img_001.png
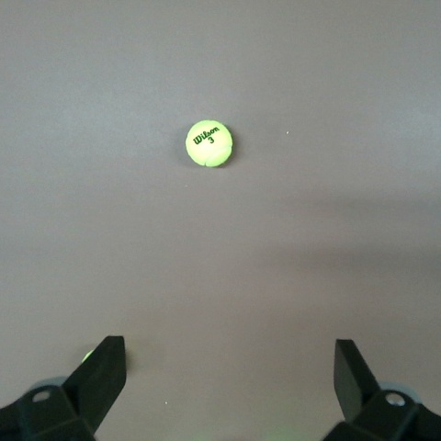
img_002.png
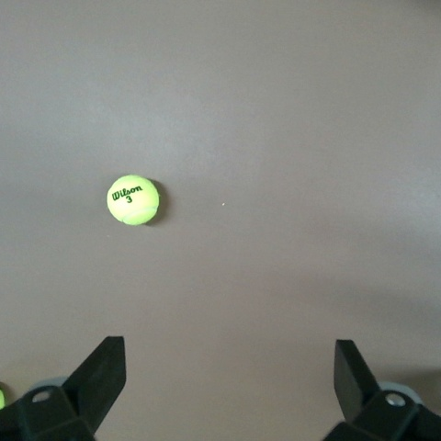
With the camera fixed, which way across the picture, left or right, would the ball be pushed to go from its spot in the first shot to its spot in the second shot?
left
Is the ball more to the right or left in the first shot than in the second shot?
right
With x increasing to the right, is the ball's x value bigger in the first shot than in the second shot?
yes
